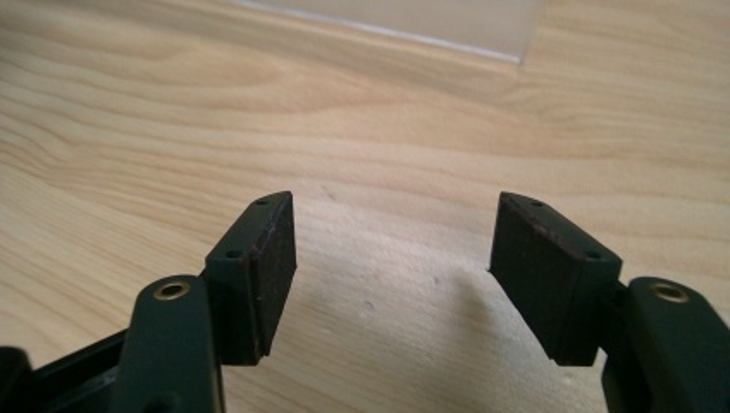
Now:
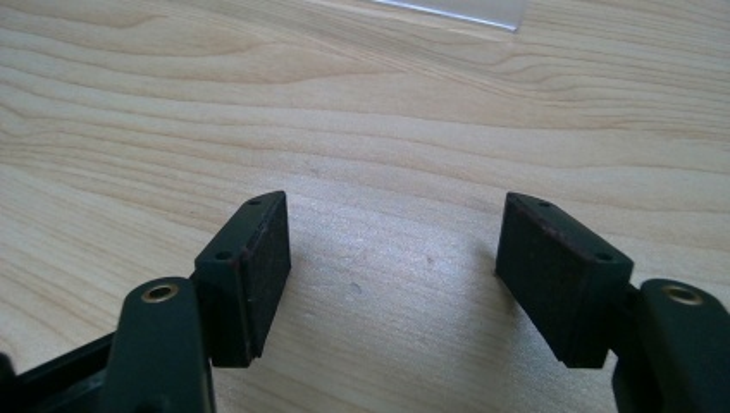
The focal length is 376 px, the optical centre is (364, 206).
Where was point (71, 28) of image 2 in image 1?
[110, 60]
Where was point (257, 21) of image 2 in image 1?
[278, 53]
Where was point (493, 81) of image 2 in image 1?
[498, 111]
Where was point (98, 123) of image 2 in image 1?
[136, 149]
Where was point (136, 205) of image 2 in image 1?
[170, 226]
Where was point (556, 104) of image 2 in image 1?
[558, 133]
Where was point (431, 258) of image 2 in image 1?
[438, 279]
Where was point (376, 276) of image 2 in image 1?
[387, 295]
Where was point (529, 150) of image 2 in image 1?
[531, 178]
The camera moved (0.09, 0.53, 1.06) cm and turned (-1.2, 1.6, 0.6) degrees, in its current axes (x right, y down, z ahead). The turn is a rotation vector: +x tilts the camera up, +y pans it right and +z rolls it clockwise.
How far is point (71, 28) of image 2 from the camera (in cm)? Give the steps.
Match in image 1: (110, 60)
Lens distortion: small
With the camera's turn undone = (110, 60) rotated by (1.2, -1.6, -0.6) degrees = (91, 51)
Disparity in y = 51 - 28 = 23 px
Pixels from centre = 51 - 206 = -155 px
Depth = (focal length × move down - pixels from centre × move ahead) / disparity = (376 × 0.53 - (-155) × 1.06) / 23 = (199.28 - (-164.3)) / 23 = 363.58 / 23 = 15.8 cm
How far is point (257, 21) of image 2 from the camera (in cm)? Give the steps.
Match in image 1: (278, 53)
Lens distortion: small
With the camera's turn undone = (278, 53) rotated by (1.2, -1.6, -0.6) degrees = (264, 44)
Disparity in y = 44 - 21 = 23 px
Pixels from centre = 44 - 206 = -162 px
Depth = (focal length × move down - pixels from centre × move ahead) / disparity = (376 × 0.53 - (-162) × 1.06) / 23 = (199.28 - (-171.72)) / 23 = 371 / 23 = 16.1 cm
